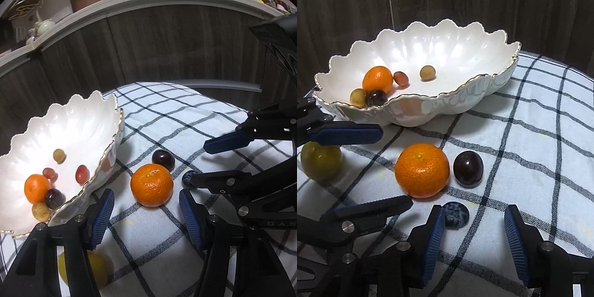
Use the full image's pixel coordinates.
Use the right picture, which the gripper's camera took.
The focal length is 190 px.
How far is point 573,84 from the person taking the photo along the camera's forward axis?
253mm

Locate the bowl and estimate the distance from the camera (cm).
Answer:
[471,90], 15.6 cm

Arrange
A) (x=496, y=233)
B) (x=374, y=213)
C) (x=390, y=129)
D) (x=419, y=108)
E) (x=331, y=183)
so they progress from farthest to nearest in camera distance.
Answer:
(x=390, y=129), (x=331, y=183), (x=419, y=108), (x=496, y=233), (x=374, y=213)

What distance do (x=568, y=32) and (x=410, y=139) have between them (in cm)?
51.7

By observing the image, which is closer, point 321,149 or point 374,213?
point 374,213

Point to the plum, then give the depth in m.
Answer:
(468, 168), 0.148 m

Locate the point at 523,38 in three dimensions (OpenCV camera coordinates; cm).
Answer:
(27.0, -41.0, 57.3)

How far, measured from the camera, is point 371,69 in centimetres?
23.6

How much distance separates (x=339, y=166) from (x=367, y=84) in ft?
0.384

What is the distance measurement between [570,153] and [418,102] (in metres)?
0.154

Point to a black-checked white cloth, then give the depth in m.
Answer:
[564,162], 0.159 m

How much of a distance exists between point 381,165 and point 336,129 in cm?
6.9

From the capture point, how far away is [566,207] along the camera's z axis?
128mm

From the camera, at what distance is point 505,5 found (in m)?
0.519

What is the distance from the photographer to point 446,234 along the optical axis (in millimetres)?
132

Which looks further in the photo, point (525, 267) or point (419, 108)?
point (419, 108)

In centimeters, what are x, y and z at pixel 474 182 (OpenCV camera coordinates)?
(2.3, 2.7, 15.0)

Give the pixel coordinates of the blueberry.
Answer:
(455, 215)

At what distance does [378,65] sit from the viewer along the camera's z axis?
0.315m

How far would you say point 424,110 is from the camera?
0.157 m

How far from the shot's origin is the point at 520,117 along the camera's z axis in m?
0.211

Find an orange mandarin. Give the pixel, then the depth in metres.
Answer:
(421, 170), 0.137 metres
